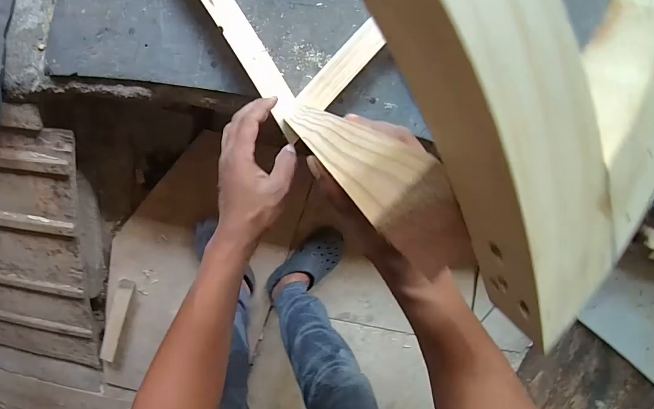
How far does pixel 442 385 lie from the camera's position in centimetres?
28.8

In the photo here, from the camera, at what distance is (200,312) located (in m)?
0.326

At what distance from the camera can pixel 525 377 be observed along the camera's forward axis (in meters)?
1.274

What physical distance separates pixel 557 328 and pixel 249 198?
286 mm

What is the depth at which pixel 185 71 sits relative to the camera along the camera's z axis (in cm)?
55.0

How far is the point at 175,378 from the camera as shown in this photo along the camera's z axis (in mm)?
296

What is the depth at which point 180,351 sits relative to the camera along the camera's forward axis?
30.7 centimetres

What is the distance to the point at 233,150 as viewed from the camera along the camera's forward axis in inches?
14.03

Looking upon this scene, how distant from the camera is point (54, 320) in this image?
84.0 cm

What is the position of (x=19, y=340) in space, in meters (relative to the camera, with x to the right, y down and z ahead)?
(-0.964, 0.417, 0.862)

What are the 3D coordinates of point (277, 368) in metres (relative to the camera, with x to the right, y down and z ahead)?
(-0.146, 0.513, 1.116)

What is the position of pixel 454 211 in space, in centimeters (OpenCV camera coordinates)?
(4.9, 0.2, 14.0)

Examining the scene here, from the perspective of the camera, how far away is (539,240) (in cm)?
10.1
